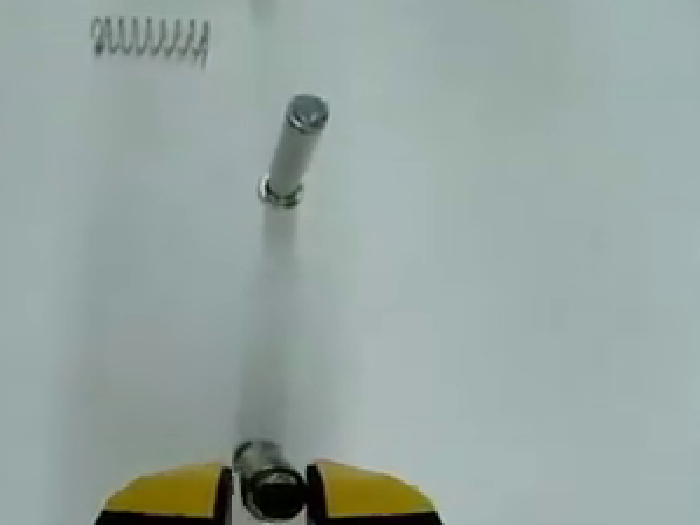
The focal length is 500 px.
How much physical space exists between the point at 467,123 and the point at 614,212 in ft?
0.313

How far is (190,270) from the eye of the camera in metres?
0.169

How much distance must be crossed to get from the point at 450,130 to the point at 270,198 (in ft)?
0.299

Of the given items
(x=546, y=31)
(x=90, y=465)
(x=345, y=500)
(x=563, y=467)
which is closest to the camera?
(x=345, y=500)

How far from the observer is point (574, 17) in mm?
278

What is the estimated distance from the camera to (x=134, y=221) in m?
0.168

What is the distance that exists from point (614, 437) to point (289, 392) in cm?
15.8

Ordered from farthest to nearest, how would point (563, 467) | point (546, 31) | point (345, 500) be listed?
point (546, 31) → point (563, 467) → point (345, 500)

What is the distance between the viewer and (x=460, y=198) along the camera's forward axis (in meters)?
0.209

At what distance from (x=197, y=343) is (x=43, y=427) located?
64mm

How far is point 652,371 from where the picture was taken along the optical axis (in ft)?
0.720

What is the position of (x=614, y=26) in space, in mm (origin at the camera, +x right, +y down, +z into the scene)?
(199, -163, 293)

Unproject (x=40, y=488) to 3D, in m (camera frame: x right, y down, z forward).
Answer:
(-0.102, 0.080, 0.134)

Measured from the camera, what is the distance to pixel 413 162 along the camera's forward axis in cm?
20.7

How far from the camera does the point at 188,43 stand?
19.4 centimetres

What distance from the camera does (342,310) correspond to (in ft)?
0.595

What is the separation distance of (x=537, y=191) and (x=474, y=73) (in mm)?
66

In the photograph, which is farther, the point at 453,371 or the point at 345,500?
the point at 453,371

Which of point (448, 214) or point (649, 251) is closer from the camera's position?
point (448, 214)

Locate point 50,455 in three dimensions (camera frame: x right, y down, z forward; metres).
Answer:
(-0.099, 0.068, 0.138)

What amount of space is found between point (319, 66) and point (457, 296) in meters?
0.114

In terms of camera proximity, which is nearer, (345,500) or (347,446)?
(345,500)

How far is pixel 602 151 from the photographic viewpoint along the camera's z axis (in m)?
0.247
